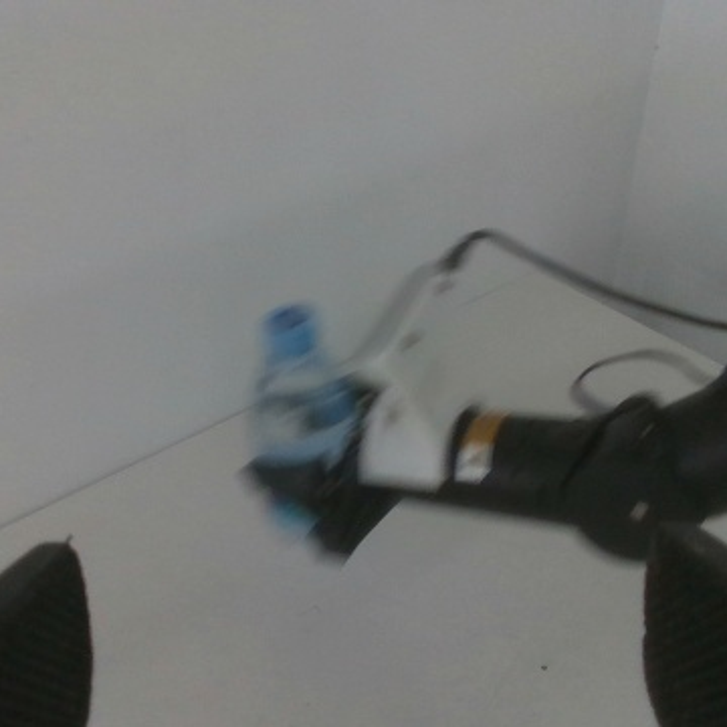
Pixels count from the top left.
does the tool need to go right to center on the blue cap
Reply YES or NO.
NO
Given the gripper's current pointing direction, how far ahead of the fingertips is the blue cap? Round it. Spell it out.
thirty-nine centimetres
